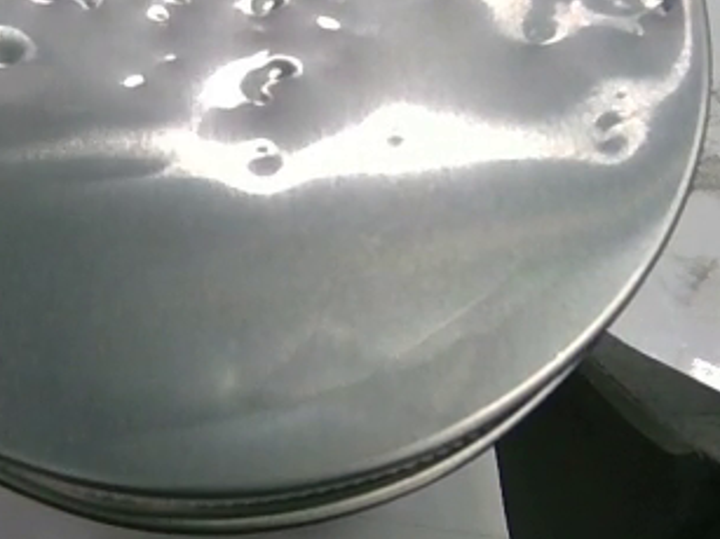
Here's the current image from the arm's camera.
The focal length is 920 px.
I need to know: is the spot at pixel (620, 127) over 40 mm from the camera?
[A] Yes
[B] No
A
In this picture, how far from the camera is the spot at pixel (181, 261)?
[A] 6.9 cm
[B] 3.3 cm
A
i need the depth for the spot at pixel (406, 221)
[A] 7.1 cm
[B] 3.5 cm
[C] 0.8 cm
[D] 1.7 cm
A
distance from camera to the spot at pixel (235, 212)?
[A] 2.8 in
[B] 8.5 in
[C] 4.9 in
A
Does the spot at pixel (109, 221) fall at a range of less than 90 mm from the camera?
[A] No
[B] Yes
B
